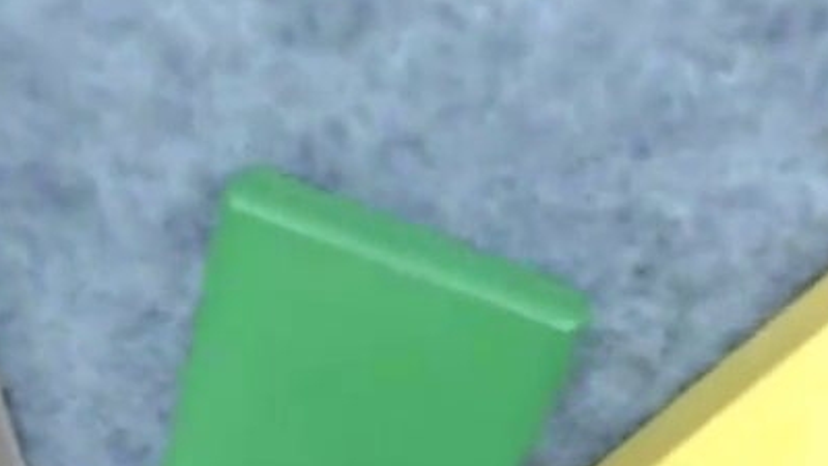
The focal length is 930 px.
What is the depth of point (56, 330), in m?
0.10
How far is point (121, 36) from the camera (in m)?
0.09
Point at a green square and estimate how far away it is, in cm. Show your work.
Pixel: (375, 371)
Endpoints: (196, 319), (535, 435)
Size in the image = √((535 − 196)² + (435 − 319)²) = 358 px
True size ≈ 3.4 cm
Depth = focal length × true size ÷ size in the image = 930 × 3.4 ÷ 358 = 8.8 cm
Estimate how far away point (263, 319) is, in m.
0.09
